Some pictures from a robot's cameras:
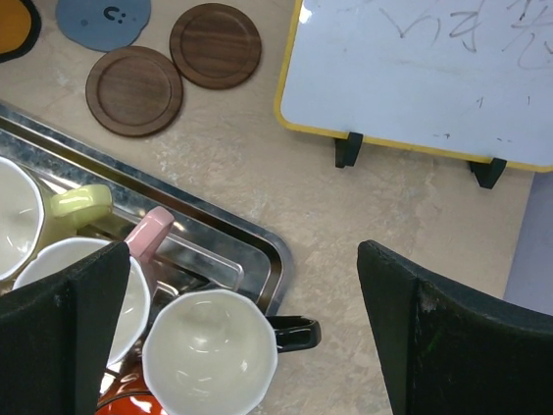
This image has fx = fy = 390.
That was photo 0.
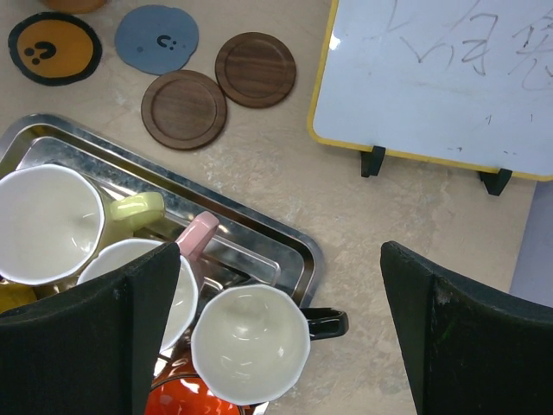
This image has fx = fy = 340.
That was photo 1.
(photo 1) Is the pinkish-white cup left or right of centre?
Left.
